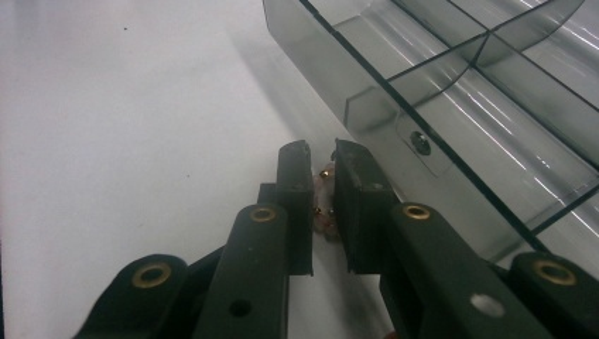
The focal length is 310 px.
### Tell me the distance from the viewpoint to the small beaded trinket located at column 325, row 205. Answer in a sentence.
It's 9.7 cm away.

### From the camera, how far is point column 161, row 195? Answer in a sentence.
That's 11.4 cm.

### distance from camera to point column 334, row 82? Answer in a sentence.
It's about 10.2 cm away.

### what depth is point column 574, row 201 at
Answer in a sentence.
It's 10.2 cm away.

